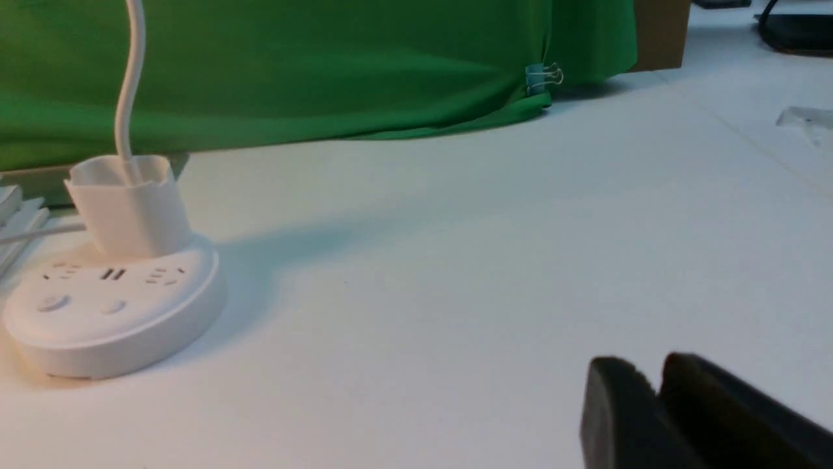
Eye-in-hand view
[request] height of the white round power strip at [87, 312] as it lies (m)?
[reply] 0.03 meters.
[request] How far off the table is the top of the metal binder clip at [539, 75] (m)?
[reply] 0.05 meters.
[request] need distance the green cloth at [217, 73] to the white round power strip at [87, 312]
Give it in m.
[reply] 0.31 meters.
